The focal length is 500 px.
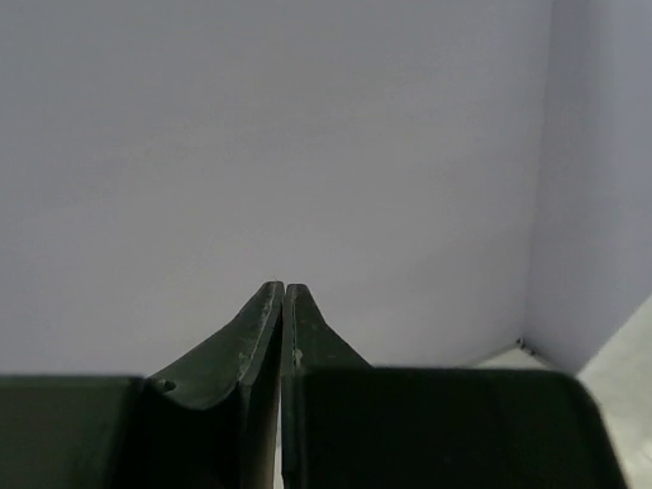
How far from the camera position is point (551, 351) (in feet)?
3.805

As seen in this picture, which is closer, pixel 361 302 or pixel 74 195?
pixel 74 195

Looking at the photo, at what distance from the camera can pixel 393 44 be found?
809 mm

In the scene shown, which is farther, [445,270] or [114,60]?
[445,270]

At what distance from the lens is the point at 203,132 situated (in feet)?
2.344

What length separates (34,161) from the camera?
0.628 metres

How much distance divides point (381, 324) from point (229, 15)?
63.7cm

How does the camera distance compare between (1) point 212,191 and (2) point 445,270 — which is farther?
(2) point 445,270

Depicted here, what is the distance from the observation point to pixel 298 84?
29.79 inches

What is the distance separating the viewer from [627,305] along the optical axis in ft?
3.158

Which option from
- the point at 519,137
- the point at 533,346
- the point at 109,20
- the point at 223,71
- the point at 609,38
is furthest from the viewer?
the point at 533,346

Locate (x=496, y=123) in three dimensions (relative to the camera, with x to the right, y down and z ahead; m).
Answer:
(0.330, -0.234, 0.969)

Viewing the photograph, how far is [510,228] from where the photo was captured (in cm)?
108.8

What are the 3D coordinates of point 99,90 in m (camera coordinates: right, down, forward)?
(-0.301, -0.204, 0.635)

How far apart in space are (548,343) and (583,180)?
0.395m

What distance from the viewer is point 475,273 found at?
1086mm

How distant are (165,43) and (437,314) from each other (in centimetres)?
75.2

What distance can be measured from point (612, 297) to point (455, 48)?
0.567 m

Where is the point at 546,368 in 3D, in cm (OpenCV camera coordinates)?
(48.3, 27.1, 111.3)

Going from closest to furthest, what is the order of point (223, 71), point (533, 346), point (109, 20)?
point (109, 20) < point (223, 71) < point (533, 346)

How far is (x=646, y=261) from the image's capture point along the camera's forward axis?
2.982ft

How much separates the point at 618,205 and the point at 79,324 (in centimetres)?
95.0

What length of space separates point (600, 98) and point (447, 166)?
0.291 metres
